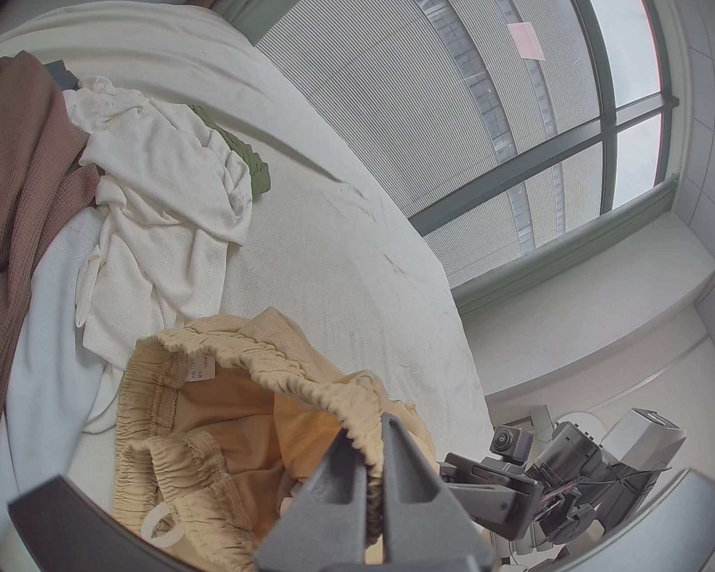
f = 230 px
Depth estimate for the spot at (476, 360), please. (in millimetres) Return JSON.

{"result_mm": 1757}

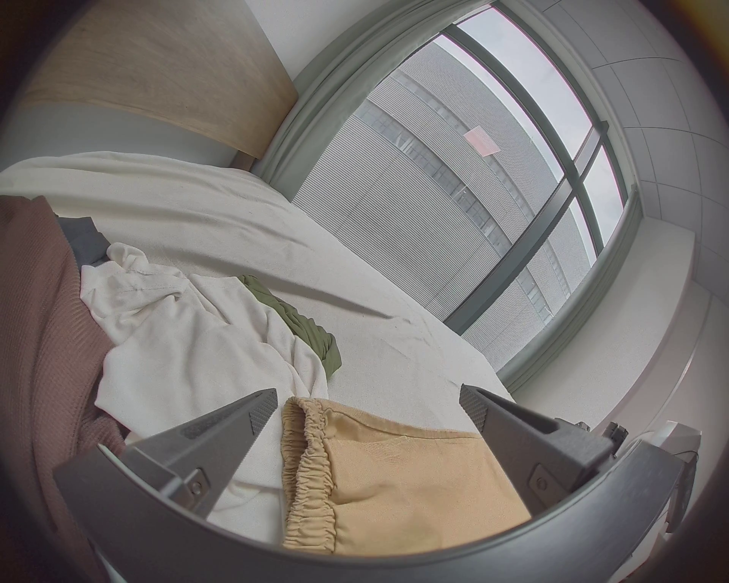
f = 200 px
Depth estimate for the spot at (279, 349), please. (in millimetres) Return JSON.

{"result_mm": 167}

